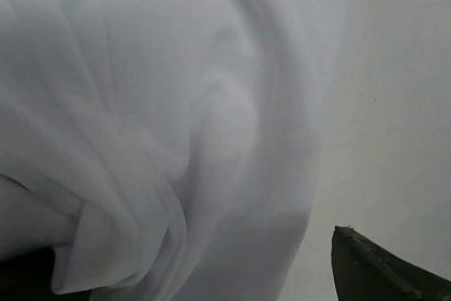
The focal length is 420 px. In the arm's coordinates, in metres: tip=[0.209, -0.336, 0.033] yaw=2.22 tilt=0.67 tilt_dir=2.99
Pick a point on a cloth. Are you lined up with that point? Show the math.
Cloth: pixel (110, 91)
Where the gripper would land if it went straight down: (195, 218)
Gap right in the image ≈ -0.026 m
Gap up in the image ≈ 0.050 m
Image right, in the arm's axes = (cos(yaw), sin(yaw)) = (cos(2.22), sin(2.22)) = (-0.605, 0.797)
Image up, in the arm's axes = (-sin(yaw), cos(yaw)) = (-0.797, -0.605)
Move = gap right × image right + gap up × image up = -0.026 × (-0.605, 0.797) + 0.050 × (-0.797, -0.605) = (-0.024, -0.051) m
New position = tip + move = (0.209, -0.336) + (-0.024, -0.051) = (0.185, -0.387) m
Length of the move = √((-0.024)² + (-0.051)²) = 0.056 m
Lined up (within 0.02 m)? 0.056 ≥ 0.02, so no
